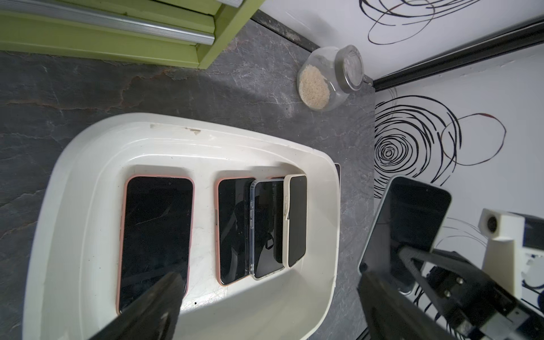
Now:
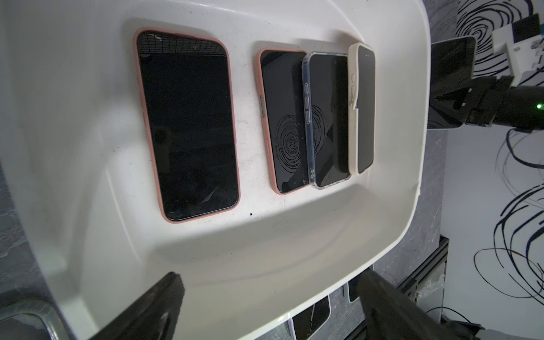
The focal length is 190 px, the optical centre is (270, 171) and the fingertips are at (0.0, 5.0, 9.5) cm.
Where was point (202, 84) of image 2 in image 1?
[171, 206]
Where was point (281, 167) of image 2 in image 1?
[226, 263]
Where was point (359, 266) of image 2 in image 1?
out of view
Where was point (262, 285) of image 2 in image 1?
out of view
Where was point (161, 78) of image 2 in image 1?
[140, 206]
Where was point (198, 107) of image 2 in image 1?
[164, 222]
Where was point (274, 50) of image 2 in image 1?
[230, 178]
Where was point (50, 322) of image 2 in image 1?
out of view
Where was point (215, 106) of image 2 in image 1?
[178, 221]
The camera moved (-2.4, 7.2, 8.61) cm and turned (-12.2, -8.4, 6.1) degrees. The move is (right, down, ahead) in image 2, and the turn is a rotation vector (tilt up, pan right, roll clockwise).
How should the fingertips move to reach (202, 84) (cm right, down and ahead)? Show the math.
Same point in image 1: (171, 206)
Lens distortion: small, but non-square pixels can throw off triangulation
Depth ≈ 17.0 cm
Right of the camera ≈ -6.0 cm
Down from the camera ≈ -7.3 cm
From the fingertips = (right, down, depth) - fingertips = (-6.0, -7.3, 17.0) - (0.0, 5.0, 9.5) = (-6.0, -12.3, 7.5) cm
Is that point where the fingertips would close? no
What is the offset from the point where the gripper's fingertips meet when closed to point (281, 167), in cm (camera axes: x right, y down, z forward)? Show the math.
Same point in image 1: (226, 263)
Lens distortion: small, but non-square pixels can throw off triangulation
Depth ≈ 22.0 cm
Right of the camera = (x - centre x) × depth / focal length = (281 - 270) × 22.0 / 190 = 1.3 cm
Down from the camera = (y - centre y) × depth / focal length = (167 - 171) × 22.0 / 190 = -0.5 cm
From the fingertips = (right, down, depth) - fingertips = (1.3, -0.5, 22.0) - (0.0, 5.0, 9.5) = (1.3, -5.5, 12.5) cm
Is that point where the fingertips would close? no
